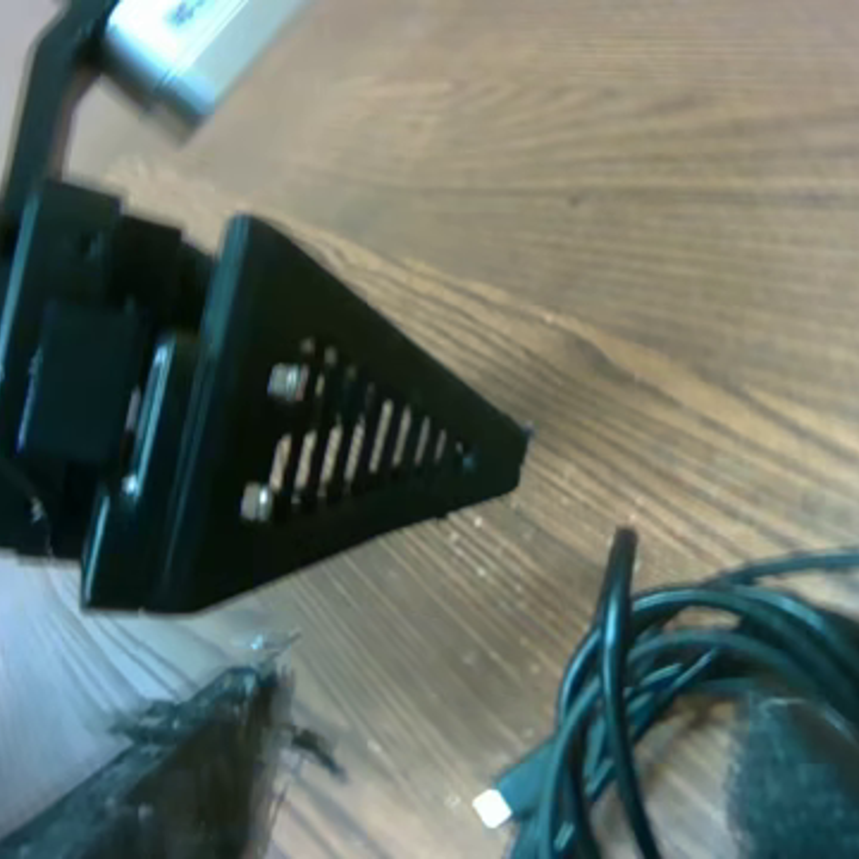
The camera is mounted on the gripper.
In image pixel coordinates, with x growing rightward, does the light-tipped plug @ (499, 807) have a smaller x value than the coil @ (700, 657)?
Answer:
Yes
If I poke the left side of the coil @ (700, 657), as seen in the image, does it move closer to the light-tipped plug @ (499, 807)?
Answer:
No
